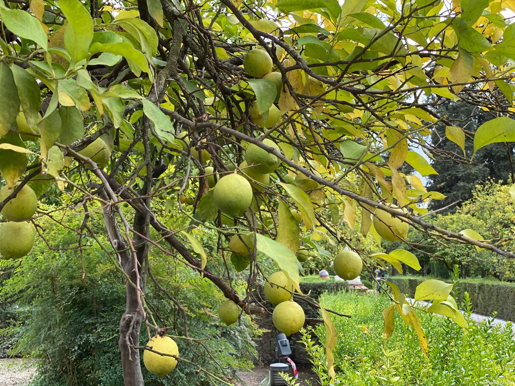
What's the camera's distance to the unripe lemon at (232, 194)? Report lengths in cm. roughly 87.3cm
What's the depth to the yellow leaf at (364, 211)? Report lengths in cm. roughly 101.6cm
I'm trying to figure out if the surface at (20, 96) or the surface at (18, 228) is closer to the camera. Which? the surface at (20, 96)
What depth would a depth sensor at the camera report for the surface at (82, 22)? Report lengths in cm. roughly 69.5cm
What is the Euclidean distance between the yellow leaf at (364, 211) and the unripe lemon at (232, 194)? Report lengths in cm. roughly 27.6cm
